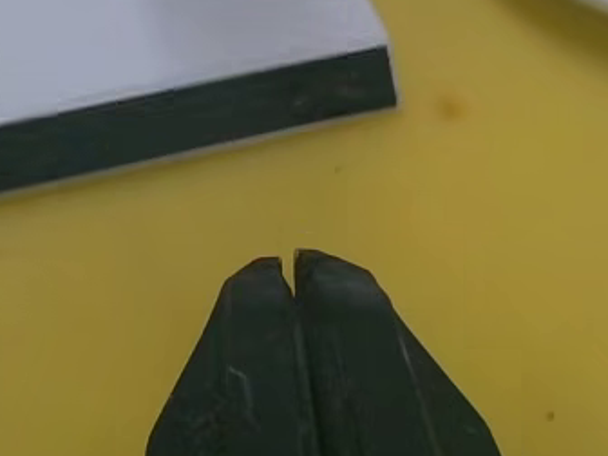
### Tell me which of the spot at pixel <263, 136> and the spot at pixel <408, 399> sits nearer to the lens.
Between the spot at pixel <263, 136> and the spot at pixel <408, 399>, the one closer to the camera is the spot at pixel <408, 399>.

### Give the depth of the spot at pixel <552, 37> relative to the camera. Roughly is fine.
Seen from the camera, the spot at pixel <552, 37> lies at a depth of 6 inches.

### Give me the direct distance from the spot at pixel <552, 37> to the spot at pixel <87, 26>. Roughly is fine.
The distance separating the spot at pixel <552, 37> and the spot at pixel <87, 26> is roughly 4 inches.

### how far apart the spot at pixel <120, 134> and the spot at pixel <408, 399>
Roughly is fine.
A string stretched from the spot at pixel <120, 134> to the spot at pixel <408, 399> would measure 3 inches.

### how far the spot at pixel <263, 136> from the spot at pixel <317, 400>
Roughly is fine.
Measured point to point, the spot at pixel <263, 136> and the spot at pixel <317, 400> are 3 inches apart.

